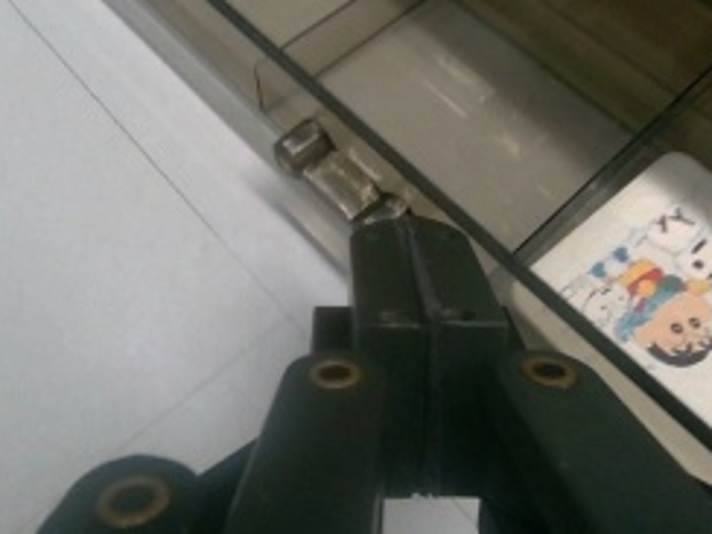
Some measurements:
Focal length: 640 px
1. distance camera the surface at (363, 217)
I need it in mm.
134mm.
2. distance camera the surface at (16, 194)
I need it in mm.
149mm.
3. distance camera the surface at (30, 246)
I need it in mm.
144mm.
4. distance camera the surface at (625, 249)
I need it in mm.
139mm.
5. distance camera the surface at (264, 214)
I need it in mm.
150mm.
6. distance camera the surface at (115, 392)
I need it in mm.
132mm.
